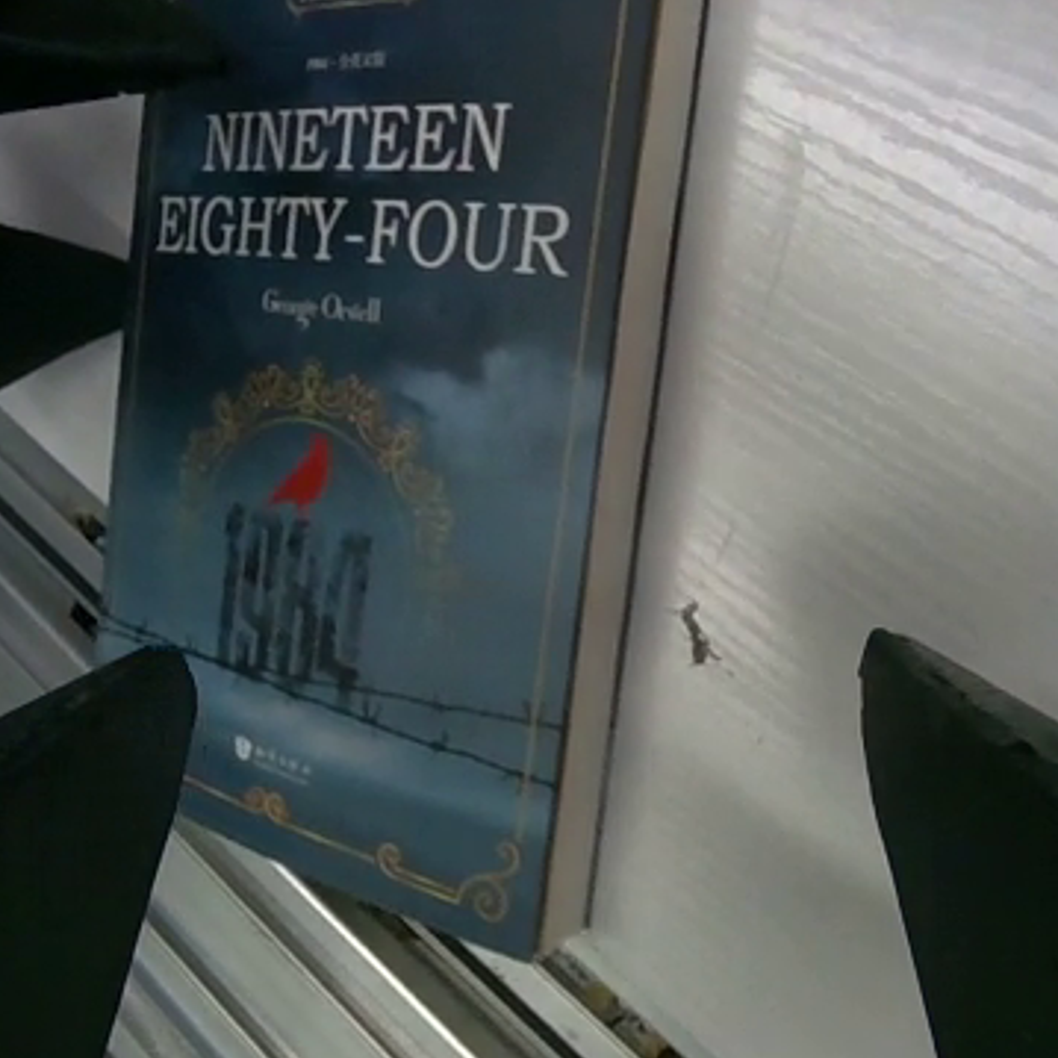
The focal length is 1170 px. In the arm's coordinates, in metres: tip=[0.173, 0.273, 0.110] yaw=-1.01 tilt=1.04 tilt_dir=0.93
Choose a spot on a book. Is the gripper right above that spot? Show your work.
Book: pixel (402, 231)
Where the gripper would land: (770, 639)
Offset right in the picture ≈ -0.065 m
Offset up in the picture ≈ 0.082 m
Picture right, in the arm's axes = (cos(yaw), sin(yaw)) = (cos(-1.01), sin(-1.01)) = (0.532, -0.847)
Picture up, in the arm's axes = (-sin(yaw), cos(yaw)) = (0.847, 0.532)
Move = offset right × picture right + offset up × picture up = -0.065 × (0.532, -0.847) + 0.082 × (0.847, 0.532) = (0.035, 0.099) m
Goal = tip + move = (0.173, 0.273) + (0.035, 0.099) = (0.208, 0.372) m
Length of the move = √(0.035² + 0.099²) = 0.105 m
Lined up (within 0.02 m)? 0.105 ≥ 0.02, so no
